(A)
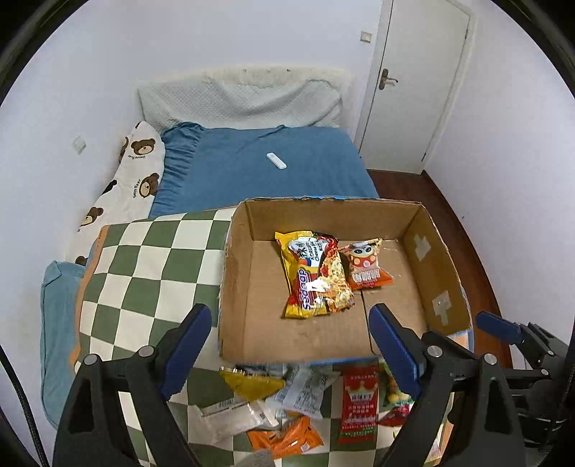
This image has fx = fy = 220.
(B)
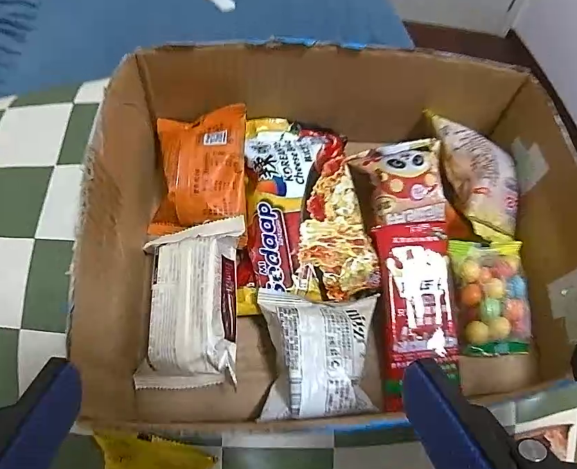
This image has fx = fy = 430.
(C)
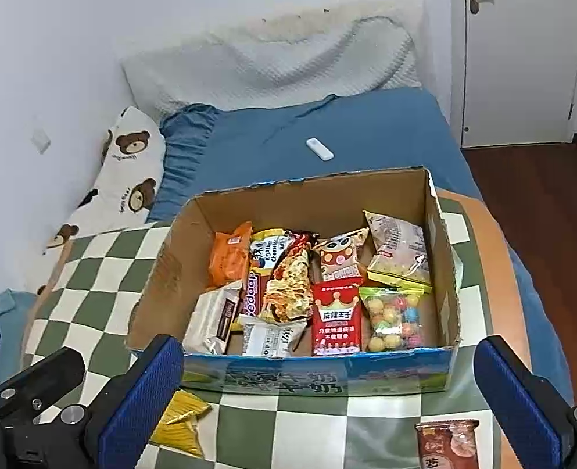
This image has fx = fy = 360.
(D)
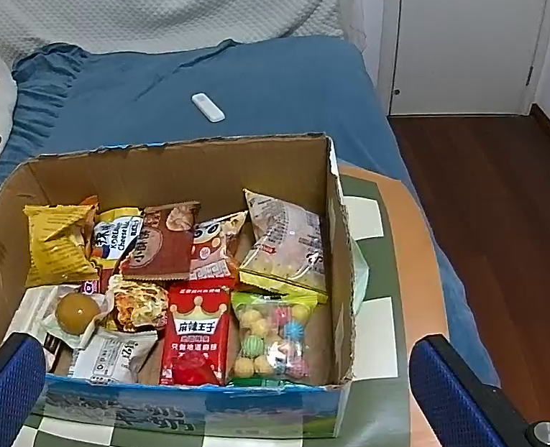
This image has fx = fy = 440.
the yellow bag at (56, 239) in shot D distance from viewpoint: 38.7 cm
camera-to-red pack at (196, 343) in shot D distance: 36.7 cm
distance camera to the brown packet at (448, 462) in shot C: 28.1 cm
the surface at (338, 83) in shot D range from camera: 138.8 cm
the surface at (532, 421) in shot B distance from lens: 29.0 cm
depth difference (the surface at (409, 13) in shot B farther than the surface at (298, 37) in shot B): 86.4 cm
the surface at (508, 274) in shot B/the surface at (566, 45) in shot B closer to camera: the surface at (508, 274) in shot B
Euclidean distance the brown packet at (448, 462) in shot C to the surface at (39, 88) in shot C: 164.7 cm
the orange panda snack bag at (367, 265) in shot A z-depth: 35.4 cm
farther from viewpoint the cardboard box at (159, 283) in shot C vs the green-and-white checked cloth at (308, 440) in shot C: the cardboard box
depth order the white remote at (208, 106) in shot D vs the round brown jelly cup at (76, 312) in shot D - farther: the white remote
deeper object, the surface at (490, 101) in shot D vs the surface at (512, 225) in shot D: the surface at (490, 101) in shot D
